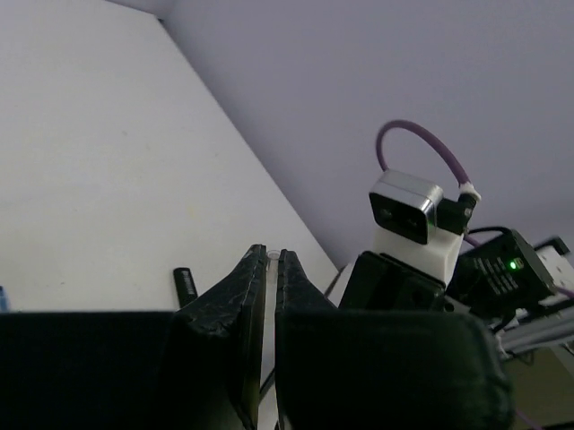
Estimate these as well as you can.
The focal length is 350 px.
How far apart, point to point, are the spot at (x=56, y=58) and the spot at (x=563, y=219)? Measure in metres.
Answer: about 0.849 m
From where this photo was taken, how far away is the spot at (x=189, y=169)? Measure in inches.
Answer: about 22.8 in
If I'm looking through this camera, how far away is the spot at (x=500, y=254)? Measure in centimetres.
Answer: about 26.7 cm
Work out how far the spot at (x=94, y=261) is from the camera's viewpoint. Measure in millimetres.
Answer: about 379 mm
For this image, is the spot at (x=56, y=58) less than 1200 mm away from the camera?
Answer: yes
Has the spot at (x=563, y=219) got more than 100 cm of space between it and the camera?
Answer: no
